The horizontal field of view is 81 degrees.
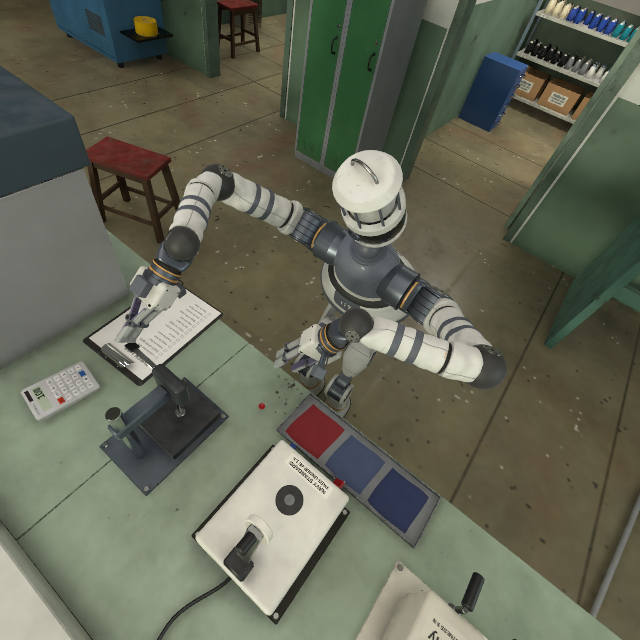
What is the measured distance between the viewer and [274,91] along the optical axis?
3999 mm

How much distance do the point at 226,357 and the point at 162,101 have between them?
3.457m

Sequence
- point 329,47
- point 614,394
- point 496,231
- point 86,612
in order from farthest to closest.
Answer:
point 496,231
point 329,47
point 614,394
point 86,612

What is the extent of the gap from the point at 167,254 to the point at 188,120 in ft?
10.559

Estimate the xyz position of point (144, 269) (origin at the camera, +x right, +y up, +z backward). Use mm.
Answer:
(-358, 103, -764)

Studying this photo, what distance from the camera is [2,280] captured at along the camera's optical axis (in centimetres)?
82.7

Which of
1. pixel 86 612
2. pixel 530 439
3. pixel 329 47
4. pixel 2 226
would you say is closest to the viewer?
pixel 86 612

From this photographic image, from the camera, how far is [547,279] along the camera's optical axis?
2799 millimetres

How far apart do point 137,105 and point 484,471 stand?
12.975ft

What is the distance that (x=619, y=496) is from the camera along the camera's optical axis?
6.088ft

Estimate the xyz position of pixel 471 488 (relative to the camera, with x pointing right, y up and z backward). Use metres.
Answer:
(0.715, -0.795, -1.765)

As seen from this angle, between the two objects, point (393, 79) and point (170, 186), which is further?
point (393, 79)

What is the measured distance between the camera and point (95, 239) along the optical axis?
0.954 metres

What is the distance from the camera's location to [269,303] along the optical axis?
224.6cm

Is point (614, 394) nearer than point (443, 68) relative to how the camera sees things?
Yes

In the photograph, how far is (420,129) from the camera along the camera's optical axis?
9.574 feet

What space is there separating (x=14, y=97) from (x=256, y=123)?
3103 millimetres

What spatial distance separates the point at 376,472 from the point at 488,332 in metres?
1.743

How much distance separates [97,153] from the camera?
83.20 inches

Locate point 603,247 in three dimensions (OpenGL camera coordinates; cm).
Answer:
(198.9, 50.9, -262.4)

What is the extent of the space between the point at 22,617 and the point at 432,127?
14.558 ft

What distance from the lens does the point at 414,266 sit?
2.653 m

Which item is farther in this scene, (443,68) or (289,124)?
(289,124)
